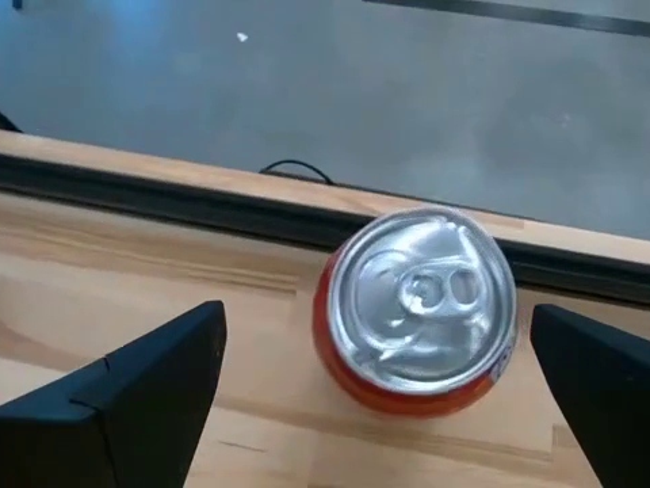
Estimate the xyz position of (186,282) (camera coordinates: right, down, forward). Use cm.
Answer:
(-8.1, 2.3, 26.3)

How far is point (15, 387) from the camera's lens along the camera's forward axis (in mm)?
245

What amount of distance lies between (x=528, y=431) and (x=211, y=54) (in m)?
1.58

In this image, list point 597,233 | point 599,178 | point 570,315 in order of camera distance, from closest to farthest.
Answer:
point 570,315 → point 597,233 → point 599,178

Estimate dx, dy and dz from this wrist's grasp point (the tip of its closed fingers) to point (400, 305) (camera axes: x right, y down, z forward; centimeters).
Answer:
(0.4, -0.2, 1.1)

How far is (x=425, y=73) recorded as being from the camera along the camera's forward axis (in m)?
1.41

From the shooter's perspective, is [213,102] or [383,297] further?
[213,102]

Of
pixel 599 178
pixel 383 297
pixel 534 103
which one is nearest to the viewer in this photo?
pixel 383 297

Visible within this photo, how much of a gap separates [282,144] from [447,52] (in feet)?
2.11

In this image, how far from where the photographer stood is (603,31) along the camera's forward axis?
4.701 feet

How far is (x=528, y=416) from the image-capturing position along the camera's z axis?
8.66 inches

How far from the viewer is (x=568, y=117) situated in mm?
1297

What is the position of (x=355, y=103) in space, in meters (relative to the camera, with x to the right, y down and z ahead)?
(0.099, -0.442, 1.381)

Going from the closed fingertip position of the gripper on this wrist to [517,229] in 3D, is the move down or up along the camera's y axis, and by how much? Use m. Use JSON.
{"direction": "up", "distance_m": 0.027}

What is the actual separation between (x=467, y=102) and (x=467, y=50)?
0.726 ft

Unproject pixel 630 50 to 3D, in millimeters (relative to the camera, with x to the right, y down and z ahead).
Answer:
(1018, -644, 1396)

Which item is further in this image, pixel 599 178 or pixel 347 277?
pixel 599 178

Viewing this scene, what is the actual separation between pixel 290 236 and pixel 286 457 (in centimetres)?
12.0

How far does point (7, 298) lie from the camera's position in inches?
10.47

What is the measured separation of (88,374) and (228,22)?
5.742 feet

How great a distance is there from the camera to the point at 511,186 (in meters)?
1.21

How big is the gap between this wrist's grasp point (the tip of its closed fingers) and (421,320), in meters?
0.01

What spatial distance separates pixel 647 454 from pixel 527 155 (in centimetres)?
133.4

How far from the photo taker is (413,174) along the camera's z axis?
1.25m

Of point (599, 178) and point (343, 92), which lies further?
point (343, 92)

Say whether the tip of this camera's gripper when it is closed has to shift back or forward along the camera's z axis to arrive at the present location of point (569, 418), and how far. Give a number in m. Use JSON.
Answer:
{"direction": "back", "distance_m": 0.019}

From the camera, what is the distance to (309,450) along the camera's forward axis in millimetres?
222
